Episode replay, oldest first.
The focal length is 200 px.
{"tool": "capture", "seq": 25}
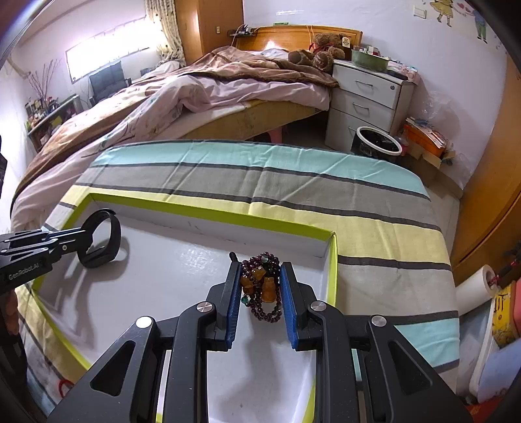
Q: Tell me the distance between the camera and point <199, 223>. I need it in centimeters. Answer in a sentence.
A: That's 16.5 centimetres.
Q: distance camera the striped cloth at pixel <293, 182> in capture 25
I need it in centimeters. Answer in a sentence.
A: It's roughly 21.6 centimetres from the lens.
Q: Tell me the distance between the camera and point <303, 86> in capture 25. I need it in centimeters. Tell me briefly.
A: Maybe 80.7 centimetres.
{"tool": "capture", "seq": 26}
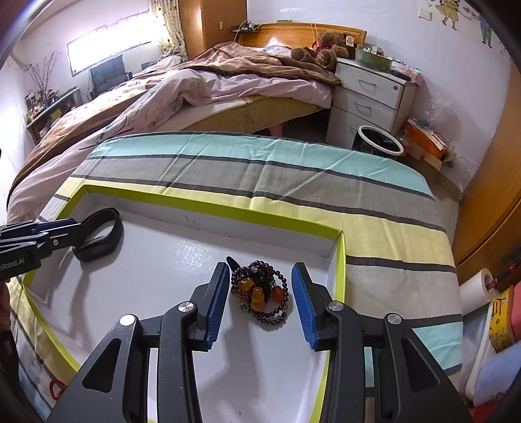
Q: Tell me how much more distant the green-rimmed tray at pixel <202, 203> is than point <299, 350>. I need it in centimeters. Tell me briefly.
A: 3.9 centimetres behind.
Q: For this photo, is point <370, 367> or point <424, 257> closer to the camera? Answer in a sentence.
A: Point <370, 367> is nearer the lens.
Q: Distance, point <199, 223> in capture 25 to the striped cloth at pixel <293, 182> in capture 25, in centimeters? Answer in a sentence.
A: The distance is about 11.1 centimetres.
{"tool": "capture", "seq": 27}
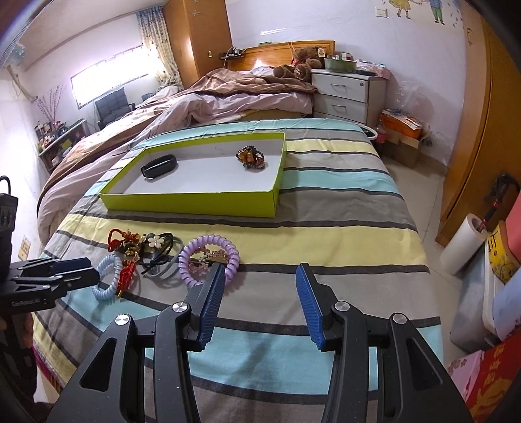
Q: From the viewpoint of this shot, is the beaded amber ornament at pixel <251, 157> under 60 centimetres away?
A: Yes
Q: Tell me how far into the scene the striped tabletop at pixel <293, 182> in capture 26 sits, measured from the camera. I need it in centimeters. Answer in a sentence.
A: I'd say 20.1 centimetres.
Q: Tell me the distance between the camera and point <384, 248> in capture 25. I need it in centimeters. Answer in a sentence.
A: Point <384, 248> in capture 25 sits about 15.7 centimetres away.
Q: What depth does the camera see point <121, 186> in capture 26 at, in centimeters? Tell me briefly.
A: 21.1 centimetres, roughly.
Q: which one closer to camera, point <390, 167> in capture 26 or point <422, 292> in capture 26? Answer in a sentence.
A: Point <422, 292> in capture 26 sits closer.
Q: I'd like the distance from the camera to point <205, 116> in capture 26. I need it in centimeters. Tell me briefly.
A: Approximately 65.8 centimetres.
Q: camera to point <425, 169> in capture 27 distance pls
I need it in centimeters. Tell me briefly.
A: Approximately 106.2 centimetres.
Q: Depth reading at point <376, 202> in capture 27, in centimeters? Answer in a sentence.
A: Point <376, 202> in capture 27 sits about 19.9 centimetres away.
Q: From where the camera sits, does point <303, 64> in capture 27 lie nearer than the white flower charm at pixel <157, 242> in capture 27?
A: No
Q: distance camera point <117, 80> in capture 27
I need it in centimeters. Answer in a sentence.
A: The camera is 177.1 centimetres from point <117, 80> in capture 27.
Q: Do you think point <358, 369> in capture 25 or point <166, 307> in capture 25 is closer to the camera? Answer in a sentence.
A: That would be point <358, 369> in capture 25.
